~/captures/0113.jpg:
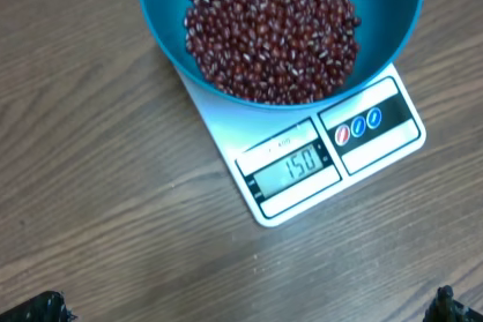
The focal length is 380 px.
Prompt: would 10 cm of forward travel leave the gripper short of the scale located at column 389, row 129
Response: Yes.

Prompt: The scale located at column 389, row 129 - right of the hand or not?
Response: Yes.

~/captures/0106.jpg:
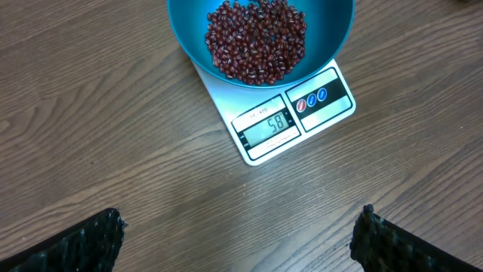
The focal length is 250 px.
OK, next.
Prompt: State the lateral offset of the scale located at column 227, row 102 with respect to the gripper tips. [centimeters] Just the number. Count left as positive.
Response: 1.8

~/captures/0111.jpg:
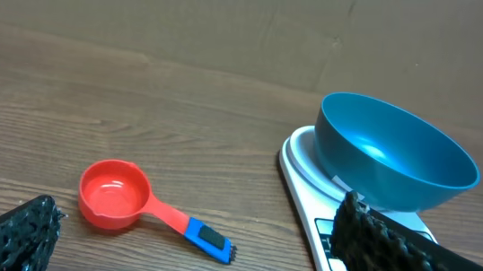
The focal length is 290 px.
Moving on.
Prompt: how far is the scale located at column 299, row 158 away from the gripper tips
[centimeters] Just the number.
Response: 28.6

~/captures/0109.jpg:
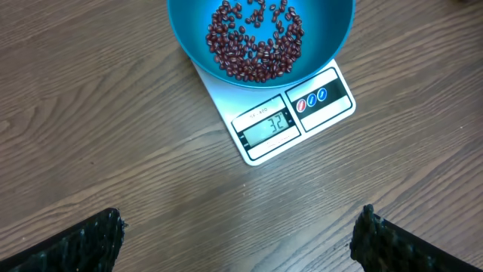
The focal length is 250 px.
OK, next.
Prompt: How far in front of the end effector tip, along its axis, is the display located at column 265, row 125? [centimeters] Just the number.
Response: 19.6

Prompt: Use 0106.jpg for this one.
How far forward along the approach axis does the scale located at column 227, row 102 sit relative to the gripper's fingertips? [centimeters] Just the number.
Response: 20.8

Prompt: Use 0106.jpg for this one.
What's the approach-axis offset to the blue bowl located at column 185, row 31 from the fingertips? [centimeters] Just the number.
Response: 18.8

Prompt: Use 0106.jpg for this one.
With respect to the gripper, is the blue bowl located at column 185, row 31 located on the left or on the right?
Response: left

